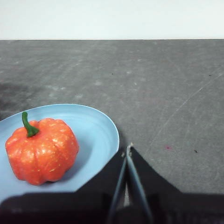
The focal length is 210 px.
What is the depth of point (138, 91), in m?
0.431
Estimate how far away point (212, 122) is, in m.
0.337
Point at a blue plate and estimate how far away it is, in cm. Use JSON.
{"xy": [93, 126], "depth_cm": 33.4}
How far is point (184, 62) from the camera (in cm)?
54.6
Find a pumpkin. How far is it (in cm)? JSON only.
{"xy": [42, 150], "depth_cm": 22.8}
